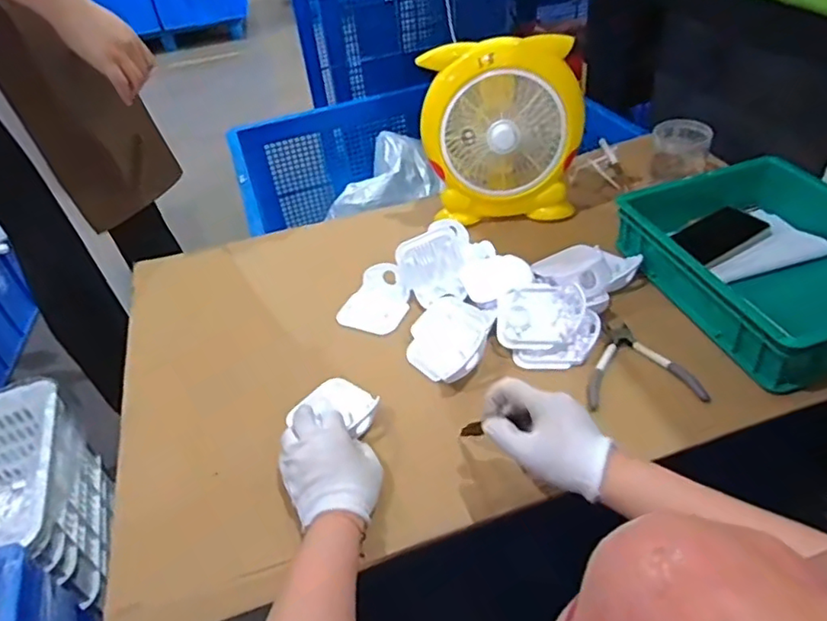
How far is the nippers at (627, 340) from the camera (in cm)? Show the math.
Endpoints: (586, 397), (710, 397)
Actual size ~ 14.7 cm
Apparent size = 710 - 586 = 124 px
Focal length ~ 590 px
Depth = focal length * actual size / apparent size = 590 * 14.7 / 124 = 69.9 cm
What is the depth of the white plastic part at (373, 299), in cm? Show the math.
Endpoints: (395, 264), (352, 328)
Actual size ~ 11.0 cm
Apparent size = sqrt((395 - 352)**2 + (328 - 264)**2) = 77 px
Depth = focal length * actual size / apparent size = 590 * 11.0 / 77 = 84.3 cm
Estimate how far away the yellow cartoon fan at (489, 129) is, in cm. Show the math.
Endpoints: (499, 36), (499, 218)
Actual size ~ 27.7 cm
Apparent size = 218 - 36 = 182 px
Depth = focal length * actual size / apparent size = 590 * 27.7 / 182 = 89.8 cm
